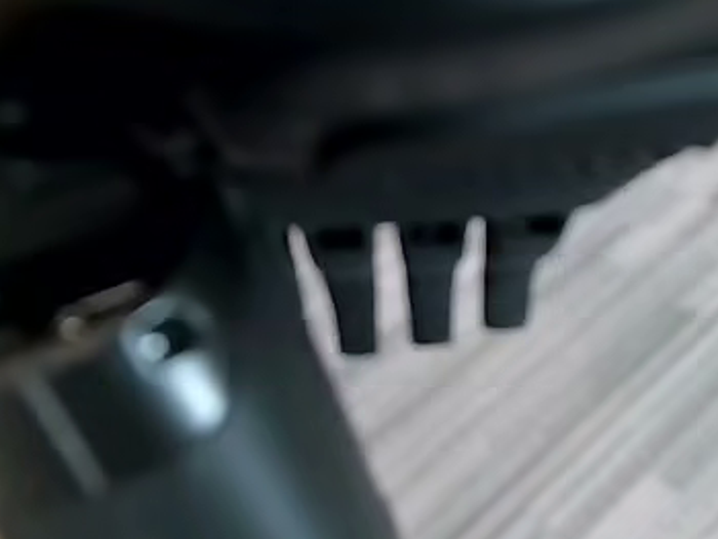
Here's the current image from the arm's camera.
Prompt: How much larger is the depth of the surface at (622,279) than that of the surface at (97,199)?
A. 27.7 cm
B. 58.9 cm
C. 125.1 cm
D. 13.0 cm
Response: B. 58.9 cm

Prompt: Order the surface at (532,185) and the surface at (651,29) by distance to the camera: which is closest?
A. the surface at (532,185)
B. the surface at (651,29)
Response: B. the surface at (651,29)

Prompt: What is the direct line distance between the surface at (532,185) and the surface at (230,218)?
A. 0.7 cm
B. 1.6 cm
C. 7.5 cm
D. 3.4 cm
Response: D. 3.4 cm

